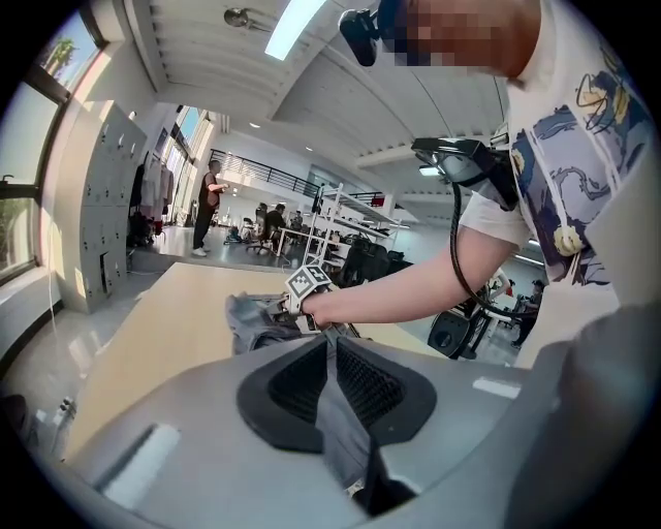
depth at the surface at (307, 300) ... 0.35 m
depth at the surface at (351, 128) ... 2.04 m
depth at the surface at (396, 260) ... 2.82 m
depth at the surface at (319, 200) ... 2.88 m
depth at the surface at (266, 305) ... 0.58 m
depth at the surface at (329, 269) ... 2.47 m
